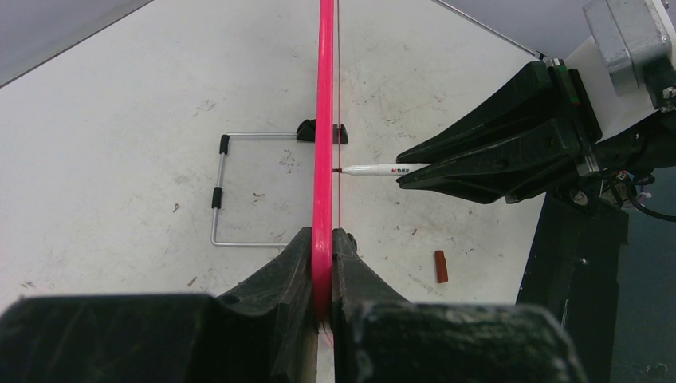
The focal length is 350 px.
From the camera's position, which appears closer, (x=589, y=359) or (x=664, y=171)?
(x=589, y=359)

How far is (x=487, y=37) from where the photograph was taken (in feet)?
2.255

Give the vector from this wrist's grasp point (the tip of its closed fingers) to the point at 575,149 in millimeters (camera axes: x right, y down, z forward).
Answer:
(141, -43, 44)

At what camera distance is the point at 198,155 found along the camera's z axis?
0.444 m

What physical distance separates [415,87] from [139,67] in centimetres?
42.5

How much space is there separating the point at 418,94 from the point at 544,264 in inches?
12.57

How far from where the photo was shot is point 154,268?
372 millimetres

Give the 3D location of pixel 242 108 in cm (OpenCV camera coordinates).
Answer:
(-13.3, -12.4, 49.1)

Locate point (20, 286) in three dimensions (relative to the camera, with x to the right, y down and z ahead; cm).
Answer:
(-31.6, 9.1, 34.1)

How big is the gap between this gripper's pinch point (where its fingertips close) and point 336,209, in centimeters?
29.8

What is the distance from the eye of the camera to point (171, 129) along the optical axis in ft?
1.490

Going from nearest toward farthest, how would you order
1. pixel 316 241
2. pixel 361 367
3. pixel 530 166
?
1. pixel 361 367
2. pixel 316 241
3. pixel 530 166

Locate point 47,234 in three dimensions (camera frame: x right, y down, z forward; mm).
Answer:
(-311, 41, 367)

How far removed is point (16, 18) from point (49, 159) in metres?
0.209

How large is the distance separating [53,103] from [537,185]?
0.558 metres

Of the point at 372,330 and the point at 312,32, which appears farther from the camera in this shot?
the point at 312,32

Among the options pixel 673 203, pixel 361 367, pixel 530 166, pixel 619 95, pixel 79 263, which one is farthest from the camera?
pixel 673 203

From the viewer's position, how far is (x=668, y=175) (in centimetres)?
60.0

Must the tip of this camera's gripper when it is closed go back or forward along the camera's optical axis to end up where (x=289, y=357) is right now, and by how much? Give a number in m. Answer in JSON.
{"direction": "back", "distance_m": 0.084}

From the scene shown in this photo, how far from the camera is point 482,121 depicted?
0.787ft

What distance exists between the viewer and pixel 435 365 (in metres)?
0.030

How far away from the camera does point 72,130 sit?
1.404 ft

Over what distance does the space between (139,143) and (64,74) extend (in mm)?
155

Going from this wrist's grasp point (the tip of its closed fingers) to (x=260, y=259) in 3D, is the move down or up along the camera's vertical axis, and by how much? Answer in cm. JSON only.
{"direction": "down", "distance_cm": 5.7}

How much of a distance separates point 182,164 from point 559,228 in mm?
533

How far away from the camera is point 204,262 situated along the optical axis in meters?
0.386

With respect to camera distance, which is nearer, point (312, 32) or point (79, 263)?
point (79, 263)
